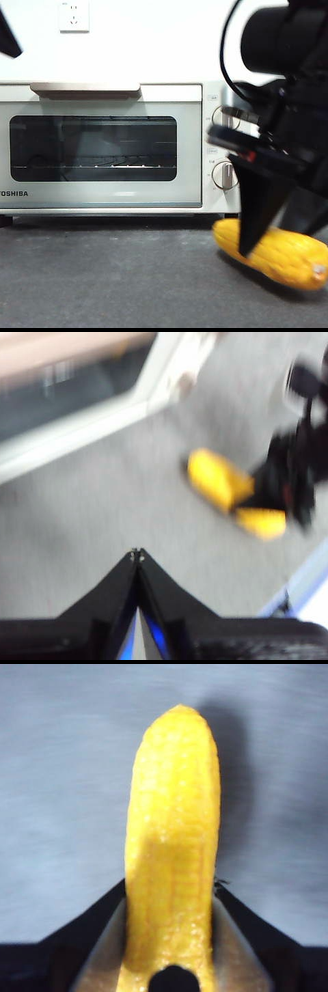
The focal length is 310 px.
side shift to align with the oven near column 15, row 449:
10.9cm to the left
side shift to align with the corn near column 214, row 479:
9.2cm to the right
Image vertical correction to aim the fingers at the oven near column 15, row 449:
up
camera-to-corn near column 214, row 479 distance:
37.4cm
